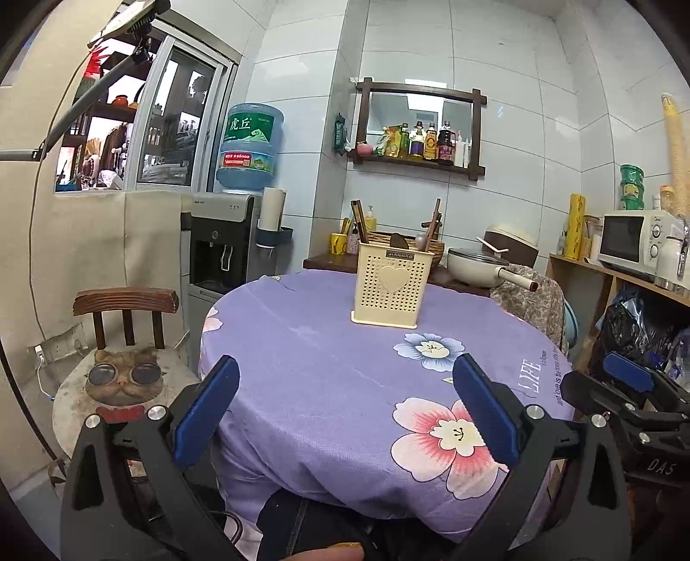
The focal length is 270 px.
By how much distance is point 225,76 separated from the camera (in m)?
0.945

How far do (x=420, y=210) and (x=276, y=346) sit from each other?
4.101 ft

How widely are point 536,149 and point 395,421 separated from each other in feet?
5.462

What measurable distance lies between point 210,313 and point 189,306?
79.8 centimetres

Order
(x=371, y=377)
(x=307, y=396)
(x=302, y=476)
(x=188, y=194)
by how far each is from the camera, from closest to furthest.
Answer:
1. (x=302, y=476)
2. (x=307, y=396)
3. (x=371, y=377)
4. (x=188, y=194)

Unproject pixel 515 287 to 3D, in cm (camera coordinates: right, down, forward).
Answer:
(68.7, 3.3, 91.4)

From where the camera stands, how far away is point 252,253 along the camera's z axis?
101.9 cm

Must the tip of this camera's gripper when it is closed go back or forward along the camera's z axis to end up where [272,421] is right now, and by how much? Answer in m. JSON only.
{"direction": "forward", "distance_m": 0.100}

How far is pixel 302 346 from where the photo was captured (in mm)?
394

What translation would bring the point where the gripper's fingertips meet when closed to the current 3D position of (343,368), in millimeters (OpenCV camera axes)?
(-1, 87, 218)

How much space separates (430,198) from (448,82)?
78.2 centimetres

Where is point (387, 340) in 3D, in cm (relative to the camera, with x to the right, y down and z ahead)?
(7.4, 10.7, 45.3)

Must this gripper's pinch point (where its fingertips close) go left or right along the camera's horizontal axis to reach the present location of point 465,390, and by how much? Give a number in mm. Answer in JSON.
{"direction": "right", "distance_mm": 50}

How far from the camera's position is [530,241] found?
108.9 cm

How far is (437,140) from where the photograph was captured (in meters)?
1.219

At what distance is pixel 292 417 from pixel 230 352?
0.494 feet

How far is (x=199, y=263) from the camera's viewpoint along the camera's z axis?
105.4 centimetres

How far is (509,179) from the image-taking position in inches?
48.30

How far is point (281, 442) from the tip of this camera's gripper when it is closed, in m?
0.163

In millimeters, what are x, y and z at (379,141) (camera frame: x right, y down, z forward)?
(195, -769, 1336)

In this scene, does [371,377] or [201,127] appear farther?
[201,127]

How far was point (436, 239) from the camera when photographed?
4.361ft

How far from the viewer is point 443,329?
52.2 cm

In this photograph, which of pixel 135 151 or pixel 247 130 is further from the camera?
pixel 247 130

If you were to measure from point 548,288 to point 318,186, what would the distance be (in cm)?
111.1

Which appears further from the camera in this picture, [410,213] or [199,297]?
[410,213]

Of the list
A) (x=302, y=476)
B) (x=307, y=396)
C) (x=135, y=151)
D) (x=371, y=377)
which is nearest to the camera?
(x=302, y=476)
